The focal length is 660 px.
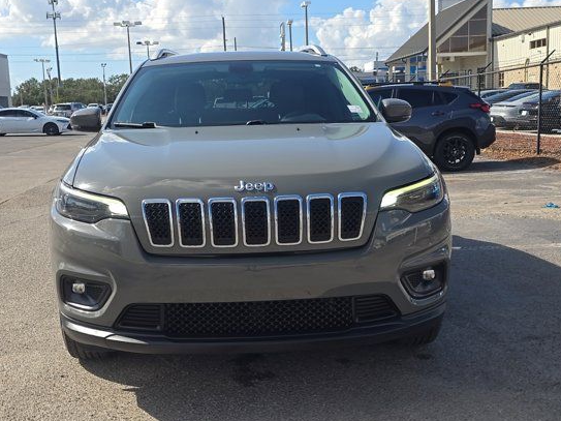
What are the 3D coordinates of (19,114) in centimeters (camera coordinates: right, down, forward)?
(-1435, -528, 3592)

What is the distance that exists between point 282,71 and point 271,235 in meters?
2.20

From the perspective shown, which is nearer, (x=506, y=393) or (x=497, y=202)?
(x=506, y=393)

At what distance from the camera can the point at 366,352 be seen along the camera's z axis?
3.85 m

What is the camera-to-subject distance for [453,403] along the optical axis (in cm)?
322

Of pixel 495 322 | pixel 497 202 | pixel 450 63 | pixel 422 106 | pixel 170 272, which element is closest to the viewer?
pixel 170 272

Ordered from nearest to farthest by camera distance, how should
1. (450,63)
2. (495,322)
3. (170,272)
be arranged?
(170,272)
(495,322)
(450,63)

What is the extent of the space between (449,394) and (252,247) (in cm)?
127

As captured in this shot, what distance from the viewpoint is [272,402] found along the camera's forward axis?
3248 millimetres

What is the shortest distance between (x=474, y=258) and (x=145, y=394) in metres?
3.67

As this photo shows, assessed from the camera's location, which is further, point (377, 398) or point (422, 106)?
point (422, 106)

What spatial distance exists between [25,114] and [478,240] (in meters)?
33.8

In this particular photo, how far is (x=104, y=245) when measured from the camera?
3.02 meters

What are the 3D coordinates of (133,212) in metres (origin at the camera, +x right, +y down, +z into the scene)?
(-0.67, 0.01, 3.01)

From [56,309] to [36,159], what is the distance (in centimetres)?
1567

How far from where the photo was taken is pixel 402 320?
3148mm

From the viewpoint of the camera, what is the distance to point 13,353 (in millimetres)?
3892

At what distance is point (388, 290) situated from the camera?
10.1ft

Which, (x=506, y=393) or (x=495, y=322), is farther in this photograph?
(x=495, y=322)

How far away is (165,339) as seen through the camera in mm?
3027

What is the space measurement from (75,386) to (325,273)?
1.50 metres

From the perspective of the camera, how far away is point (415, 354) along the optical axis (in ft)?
12.5

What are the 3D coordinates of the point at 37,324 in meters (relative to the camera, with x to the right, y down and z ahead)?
(-1.64, 0.77, 4.39)
